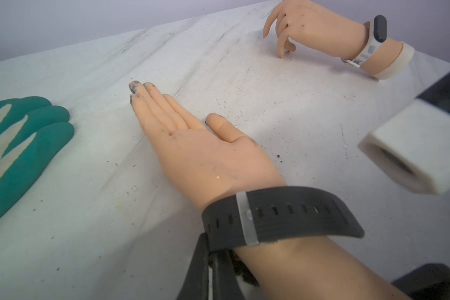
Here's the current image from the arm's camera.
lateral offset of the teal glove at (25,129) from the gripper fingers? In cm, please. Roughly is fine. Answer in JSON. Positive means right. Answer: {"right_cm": -18}
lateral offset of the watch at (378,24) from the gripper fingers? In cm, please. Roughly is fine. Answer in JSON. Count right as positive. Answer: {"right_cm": 23}
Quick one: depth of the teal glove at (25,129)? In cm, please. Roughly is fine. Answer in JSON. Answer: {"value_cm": 16}
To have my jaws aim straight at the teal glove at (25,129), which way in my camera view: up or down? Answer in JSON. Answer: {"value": "up"}
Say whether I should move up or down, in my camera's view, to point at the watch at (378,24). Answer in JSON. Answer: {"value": "up"}
